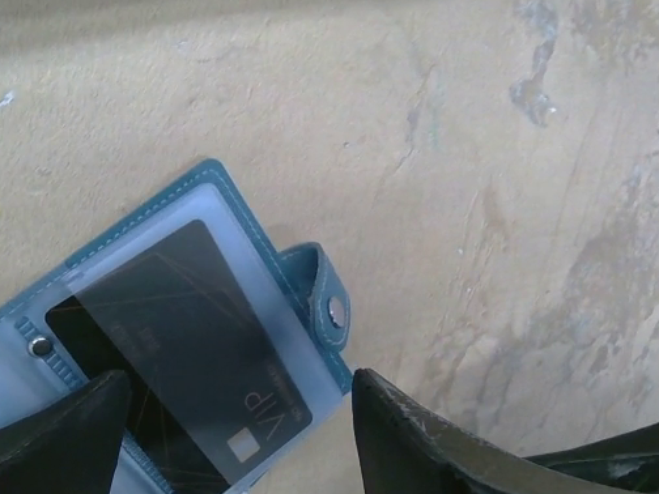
If the card holder @ [229, 327] swapped spots with whatever lies at the centre of the frame, would the card holder @ [229, 327] head left or right?
right
Which side edge of the image, left or right, would the dark card @ [217, 405] reach if pushed sideways along the longest route out?
right
